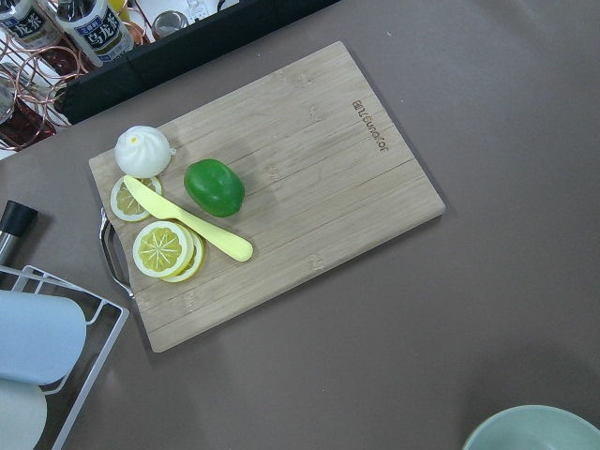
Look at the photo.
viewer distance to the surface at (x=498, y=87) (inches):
19.4
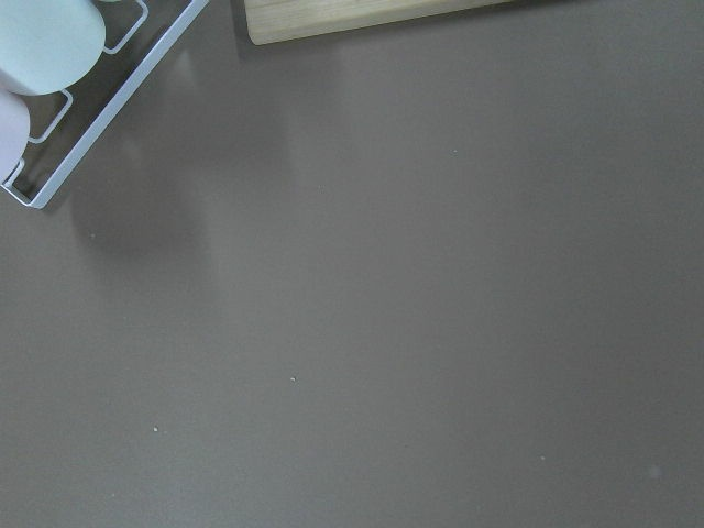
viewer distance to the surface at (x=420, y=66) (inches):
14.9
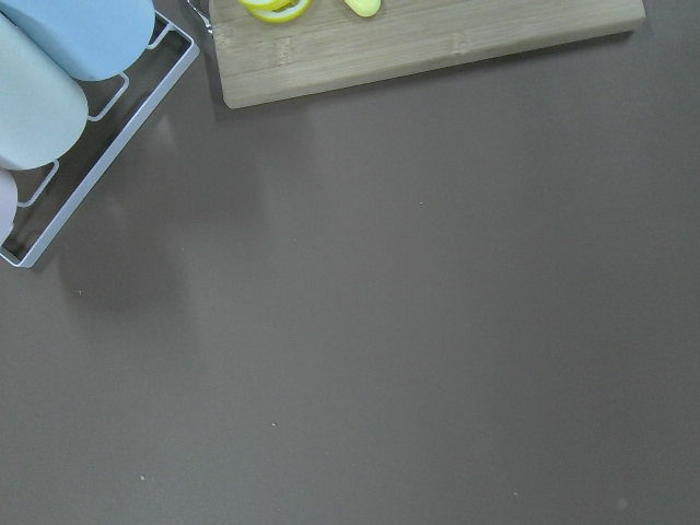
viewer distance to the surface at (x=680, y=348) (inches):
15.0
